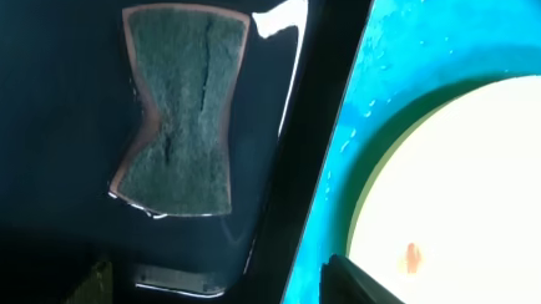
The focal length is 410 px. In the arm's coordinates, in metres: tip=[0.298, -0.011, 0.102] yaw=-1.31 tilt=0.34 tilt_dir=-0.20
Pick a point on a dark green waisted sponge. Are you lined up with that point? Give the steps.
Dark green waisted sponge: pixel (180, 109)
Where the gripper would land: (187, 173)
Offset right in the image ≈ -0.004 m
Offset up in the image ≈ 0.029 m
Image right, in the arm's axes = (cos(yaw), sin(yaw)) = (cos(-1.31), sin(-1.31)) = (0.258, -0.966)
Image up, in the arm's axes = (-sin(yaw), cos(yaw)) = (0.966, 0.258)
Move = offset right × image right + offset up × image up = -0.004 × (0.258, -0.966) + 0.029 × (0.966, 0.258) = (0.027, 0.011) m
New position = tip + move = (0.298, -0.011) + (0.027, 0.011) = (0.325, 0.000) m
Length of the move = √(0.027² + 0.011²) = 0.029 m
Lined up (within 0.02 m)? 0.029 ≥ 0.02, so no
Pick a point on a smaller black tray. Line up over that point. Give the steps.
Smaller black tray: pixel (5, 52)
Where the gripper would land: (187, 173)
Offset right in the image ≈ -0.080 m
Offset up in the image ≈ 0.053 m
Image right, in the arm's axes = (cos(yaw), sin(yaw)) = (cos(-1.31), sin(-1.31)) = (0.258, -0.966)
Image up, in the arm's axes = (-sin(yaw), cos(yaw)) = (0.966, 0.258)
Move = offset right × image right + offset up × image up = -0.080 × (0.258, -0.966) + 0.053 × (0.966, 0.258) = (0.031, 0.091) m
New position = tip + move = (0.298, -0.011) + (0.031, 0.091) = (0.329, 0.080) m
Length of the move = √(0.031² + 0.091²) = 0.096 m
Lined up to begin with (within 0.02 m)? 0.096 ≥ 0.02, so no
